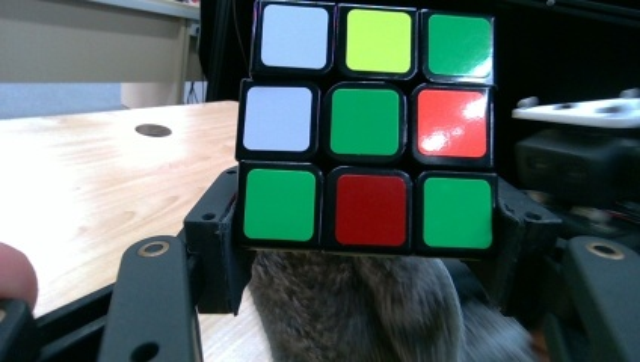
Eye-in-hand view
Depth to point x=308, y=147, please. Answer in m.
Around 0.079 meters

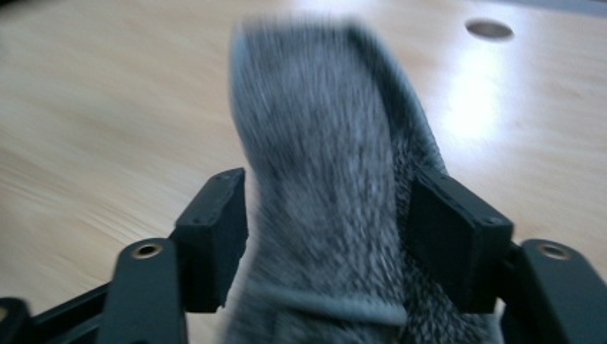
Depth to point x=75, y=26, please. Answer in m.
Around 0.368 meters

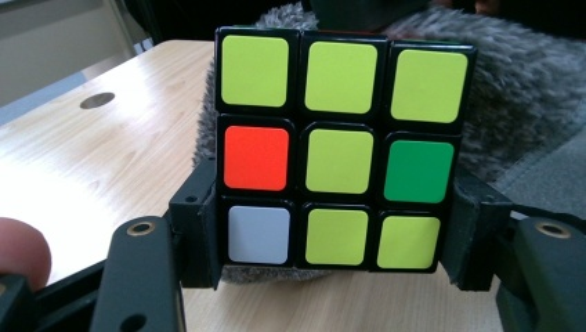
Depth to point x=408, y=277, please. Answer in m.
Around 0.189 meters

